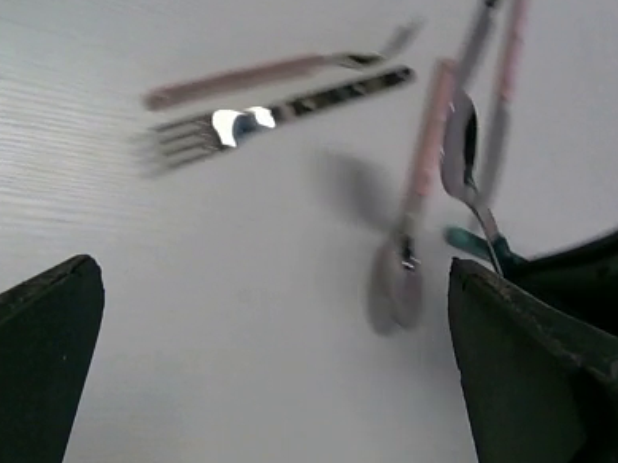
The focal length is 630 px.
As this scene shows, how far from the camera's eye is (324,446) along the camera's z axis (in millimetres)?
390

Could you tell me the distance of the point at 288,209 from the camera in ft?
1.254

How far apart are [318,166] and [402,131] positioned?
0.083 meters

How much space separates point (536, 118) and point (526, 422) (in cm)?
49.4

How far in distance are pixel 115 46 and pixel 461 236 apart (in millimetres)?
284

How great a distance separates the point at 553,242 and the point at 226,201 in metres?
0.327

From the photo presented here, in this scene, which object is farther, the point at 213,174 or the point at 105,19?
the point at 213,174

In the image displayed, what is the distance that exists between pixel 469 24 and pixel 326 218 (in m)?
0.221

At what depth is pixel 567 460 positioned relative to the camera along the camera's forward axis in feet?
0.278

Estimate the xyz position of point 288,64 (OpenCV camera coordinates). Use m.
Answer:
(-0.013, -0.104, 0.385)

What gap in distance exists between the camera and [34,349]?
11.2 centimetres

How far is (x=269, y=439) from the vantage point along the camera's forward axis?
36.6 centimetres

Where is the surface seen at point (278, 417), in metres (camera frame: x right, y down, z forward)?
(-0.018, 0.109, 0.371)

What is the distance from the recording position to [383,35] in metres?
0.439

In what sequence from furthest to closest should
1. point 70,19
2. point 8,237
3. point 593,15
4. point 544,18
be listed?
1. point 593,15
2. point 544,18
3. point 70,19
4. point 8,237

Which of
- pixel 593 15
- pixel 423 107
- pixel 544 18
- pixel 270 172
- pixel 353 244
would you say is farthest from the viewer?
pixel 593 15

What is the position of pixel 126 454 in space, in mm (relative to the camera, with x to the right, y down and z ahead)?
(-92, 111, 315)

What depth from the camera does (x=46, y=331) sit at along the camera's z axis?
0.386 feet

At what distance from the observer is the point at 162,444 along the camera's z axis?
0.327 m

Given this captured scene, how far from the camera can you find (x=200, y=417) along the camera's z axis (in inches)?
13.41

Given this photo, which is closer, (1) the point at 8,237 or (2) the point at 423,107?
(1) the point at 8,237

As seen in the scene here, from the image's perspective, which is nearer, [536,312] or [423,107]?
[536,312]

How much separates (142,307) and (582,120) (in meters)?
0.461
